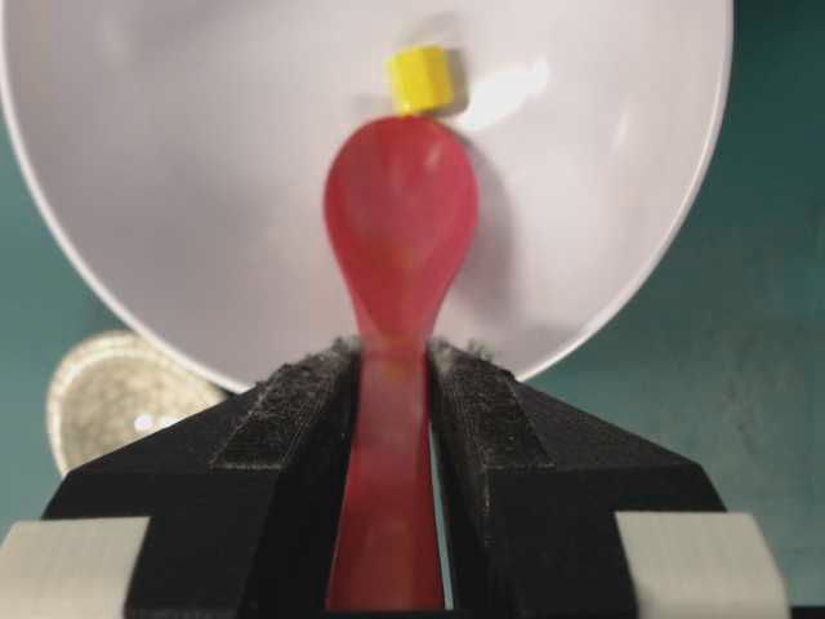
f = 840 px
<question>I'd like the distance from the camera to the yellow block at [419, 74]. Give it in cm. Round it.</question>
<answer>21 cm.</answer>
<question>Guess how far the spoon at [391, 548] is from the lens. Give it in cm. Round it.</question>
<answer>12 cm.</answer>
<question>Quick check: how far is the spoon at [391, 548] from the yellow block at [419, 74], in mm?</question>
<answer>128 mm.</answer>
